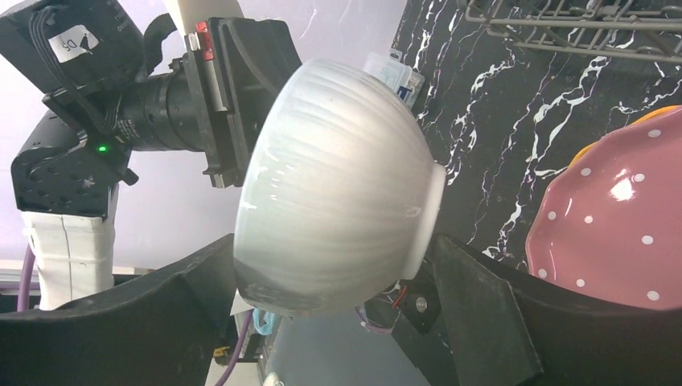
Given that the white bowl at column 339, row 203 won't move, must the pink dotted scalloped plate at column 605, row 236 go left or right to reach it?
Answer: Left.
Moving 3 centimetres along the pointing direction, do the gripper's fingertips overshoot the pink dotted scalloped plate at column 605, row 236?
Answer: No.
From the camera's viewpoint, does the pink dotted scalloped plate at column 605, row 236 sit closer or farther than the white bowl at column 339, row 203?
Answer: Farther.
